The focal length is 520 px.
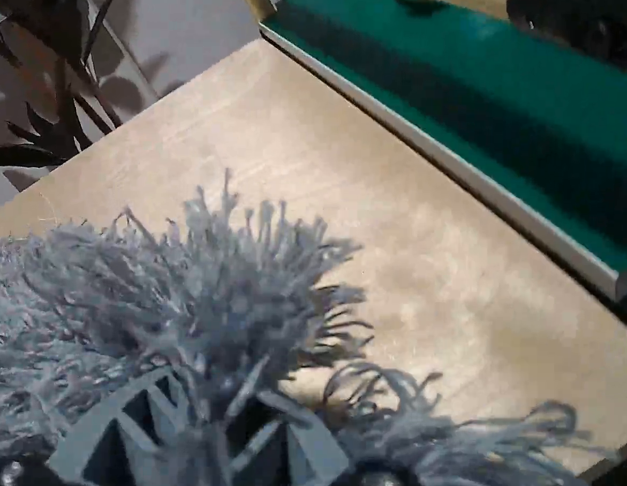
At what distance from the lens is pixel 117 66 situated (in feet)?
4.549

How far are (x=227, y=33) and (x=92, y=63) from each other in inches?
18.04

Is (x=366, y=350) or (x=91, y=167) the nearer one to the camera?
(x=366, y=350)

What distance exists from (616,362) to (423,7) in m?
0.355

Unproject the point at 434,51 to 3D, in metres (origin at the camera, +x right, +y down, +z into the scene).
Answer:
(0.095, -0.146, 0.406)

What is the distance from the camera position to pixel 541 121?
0.305 meters

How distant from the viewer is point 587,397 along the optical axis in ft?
0.719

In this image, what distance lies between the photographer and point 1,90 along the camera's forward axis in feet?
4.084

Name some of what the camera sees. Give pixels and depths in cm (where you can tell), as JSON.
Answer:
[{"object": "duster", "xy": [91, 310]}, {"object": "shelf", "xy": [571, 113], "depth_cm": 30.0}]

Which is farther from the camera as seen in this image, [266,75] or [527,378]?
[266,75]

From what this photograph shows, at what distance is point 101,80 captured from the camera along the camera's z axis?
1357mm

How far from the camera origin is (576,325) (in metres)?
0.243

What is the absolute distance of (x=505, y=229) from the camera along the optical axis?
0.297 meters

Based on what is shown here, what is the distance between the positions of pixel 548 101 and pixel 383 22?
21.7 cm

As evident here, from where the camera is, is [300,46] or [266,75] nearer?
[300,46]

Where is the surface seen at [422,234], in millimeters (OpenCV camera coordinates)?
(64, -5, 316)

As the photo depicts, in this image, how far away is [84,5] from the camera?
121.4cm

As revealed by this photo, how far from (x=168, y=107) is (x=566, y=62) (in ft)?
1.470
